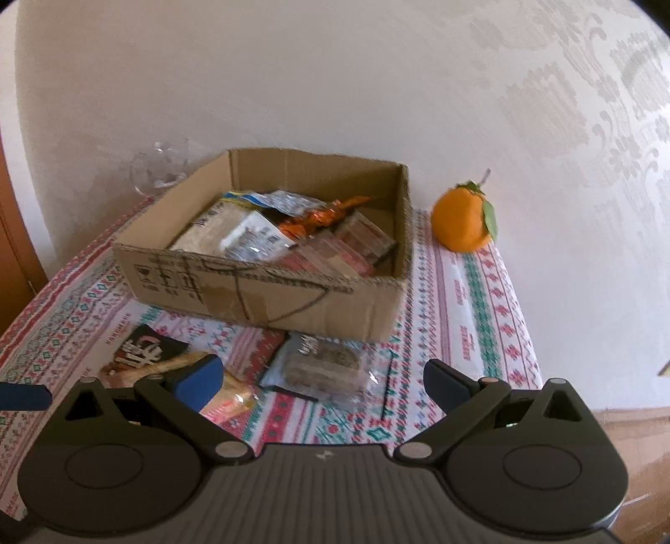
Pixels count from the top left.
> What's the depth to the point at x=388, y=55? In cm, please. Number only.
31.1
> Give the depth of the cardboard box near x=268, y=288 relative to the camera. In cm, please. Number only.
21.9
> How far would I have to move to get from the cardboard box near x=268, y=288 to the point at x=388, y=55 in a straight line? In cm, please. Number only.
33.3
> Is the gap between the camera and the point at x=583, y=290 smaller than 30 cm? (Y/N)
N.
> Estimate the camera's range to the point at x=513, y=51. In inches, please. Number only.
10.2
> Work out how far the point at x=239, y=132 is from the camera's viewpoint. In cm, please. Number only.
41.9
